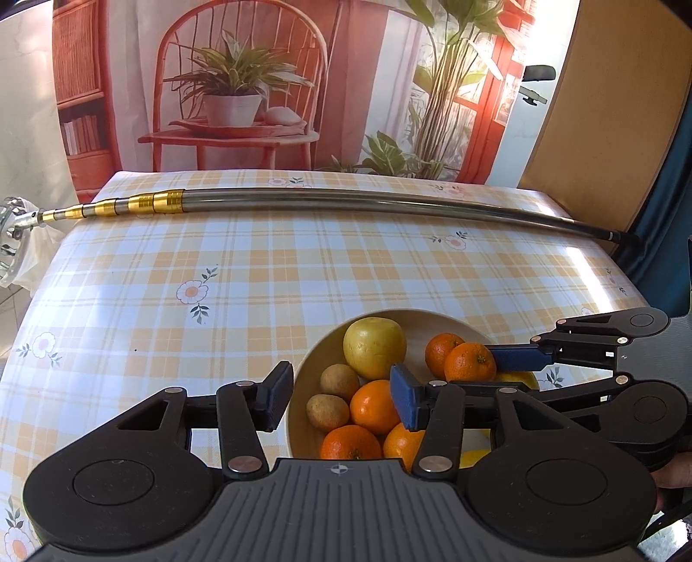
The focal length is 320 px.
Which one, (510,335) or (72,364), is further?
(510,335)

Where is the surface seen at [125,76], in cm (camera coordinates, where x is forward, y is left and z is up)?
(49.0, 48.8, 49.2)

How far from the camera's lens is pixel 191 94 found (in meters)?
0.574

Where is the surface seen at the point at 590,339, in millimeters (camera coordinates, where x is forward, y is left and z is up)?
(148, -149, -28)

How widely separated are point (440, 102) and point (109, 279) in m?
0.748

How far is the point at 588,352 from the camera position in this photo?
147 millimetres

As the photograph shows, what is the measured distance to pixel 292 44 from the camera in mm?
528

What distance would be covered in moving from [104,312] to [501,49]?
89.9 centimetres

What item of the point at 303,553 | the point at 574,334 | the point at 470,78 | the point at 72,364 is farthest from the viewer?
the point at 470,78

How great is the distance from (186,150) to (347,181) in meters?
0.469

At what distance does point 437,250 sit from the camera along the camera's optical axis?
1.205 ft

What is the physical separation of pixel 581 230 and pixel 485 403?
57.9 centimetres

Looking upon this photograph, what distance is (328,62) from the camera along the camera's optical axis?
57.0cm

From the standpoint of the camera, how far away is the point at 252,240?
33.5 cm

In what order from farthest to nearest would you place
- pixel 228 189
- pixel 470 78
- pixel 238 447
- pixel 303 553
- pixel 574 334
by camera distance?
1. pixel 470 78
2. pixel 228 189
3. pixel 574 334
4. pixel 238 447
5. pixel 303 553

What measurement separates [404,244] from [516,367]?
0.691ft

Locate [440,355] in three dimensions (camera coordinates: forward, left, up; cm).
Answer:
(22.9, -7.5, -4.7)

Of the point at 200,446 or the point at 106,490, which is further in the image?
the point at 200,446

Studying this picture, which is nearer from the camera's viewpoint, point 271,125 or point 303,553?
point 303,553

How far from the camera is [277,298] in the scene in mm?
283

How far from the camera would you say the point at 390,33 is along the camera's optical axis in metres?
0.523

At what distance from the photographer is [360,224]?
383mm

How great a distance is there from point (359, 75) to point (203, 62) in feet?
1.134
